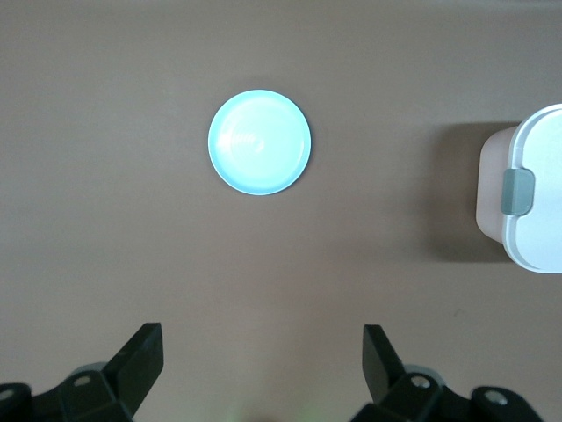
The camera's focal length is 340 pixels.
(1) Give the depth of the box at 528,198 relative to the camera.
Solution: approx. 47 cm
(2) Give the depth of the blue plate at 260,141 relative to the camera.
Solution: approx. 62 cm
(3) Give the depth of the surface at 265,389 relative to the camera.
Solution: approx. 70 cm
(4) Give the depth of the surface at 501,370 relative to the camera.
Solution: approx. 67 cm
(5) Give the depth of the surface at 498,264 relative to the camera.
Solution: approx. 64 cm
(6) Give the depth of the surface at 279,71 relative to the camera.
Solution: approx. 61 cm
